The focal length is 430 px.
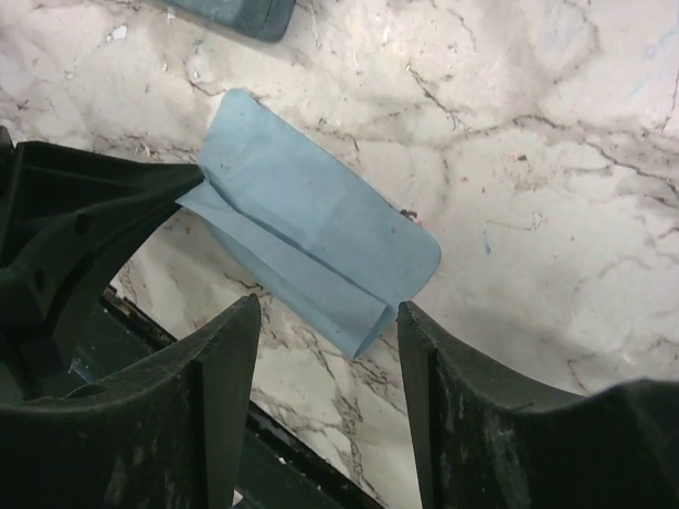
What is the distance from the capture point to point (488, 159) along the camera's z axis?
17.4cm

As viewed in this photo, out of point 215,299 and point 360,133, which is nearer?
point 360,133

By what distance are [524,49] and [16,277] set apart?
0.19 m

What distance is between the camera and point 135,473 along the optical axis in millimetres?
62

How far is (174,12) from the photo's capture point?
232 millimetres

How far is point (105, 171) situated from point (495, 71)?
0.599 ft

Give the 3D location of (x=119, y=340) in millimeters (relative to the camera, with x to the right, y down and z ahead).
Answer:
(-154, 60, 303)

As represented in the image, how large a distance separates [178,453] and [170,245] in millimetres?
203

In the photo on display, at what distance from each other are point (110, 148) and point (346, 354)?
0.20m

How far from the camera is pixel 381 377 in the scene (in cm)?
21.2

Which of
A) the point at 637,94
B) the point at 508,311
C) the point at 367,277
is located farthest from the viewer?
the point at 367,277

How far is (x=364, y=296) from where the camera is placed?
20.5cm

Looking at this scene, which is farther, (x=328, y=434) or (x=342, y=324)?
(x=328, y=434)

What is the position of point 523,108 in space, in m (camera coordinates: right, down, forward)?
(0.071, -0.056, 0.165)

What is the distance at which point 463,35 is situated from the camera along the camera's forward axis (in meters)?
0.17

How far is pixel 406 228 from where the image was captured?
19.4 centimetres

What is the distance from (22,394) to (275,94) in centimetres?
16.3

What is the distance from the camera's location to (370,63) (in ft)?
0.62

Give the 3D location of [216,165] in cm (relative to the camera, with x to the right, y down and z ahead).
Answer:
(-6.7, -4.9, 23.6)

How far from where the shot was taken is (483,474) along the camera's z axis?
2.27 inches

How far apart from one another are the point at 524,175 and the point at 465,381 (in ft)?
0.38

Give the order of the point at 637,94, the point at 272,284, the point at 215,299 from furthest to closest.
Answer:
1. the point at 215,299
2. the point at 272,284
3. the point at 637,94

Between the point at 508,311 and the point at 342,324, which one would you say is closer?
the point at 508,311
